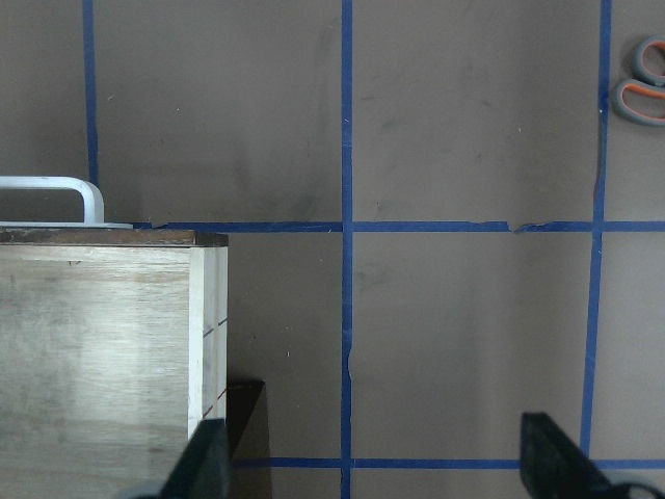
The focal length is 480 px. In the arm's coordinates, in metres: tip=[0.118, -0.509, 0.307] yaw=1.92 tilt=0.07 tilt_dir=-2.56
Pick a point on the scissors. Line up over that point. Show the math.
Scissors: at (647, 83)
Where the gripper would land: (355, 298)
Offset right in the image ≈ 0.270 m
Offset up in the image ≈ 0.193 m
Image right, in the arm's axes = (cos(yaw), sin(yaw)) = (cos(1.92), sin(1.92)) = (-0.342, 0.940)
Image up, in the arm's axes = (-sin(yaw), cos(yaw)) = (-0.940, -0.342)
Move = offset right * image right + offset up * image up = 0.270 * (-0.342, 0.940) + 0.193 * (-0.940, -0.342) = (-0.274, 0.188) m
Target = tip + move = (0.118, -0.509) + (-0.274, 0.188) = (-0.156, -0.321) m
Distance to move = sqrt((-0.274)^2 + 0.188^2) = 0.332 m
Lined up before the move (within 0.02 m)? 0.332 >= 0.02, so no
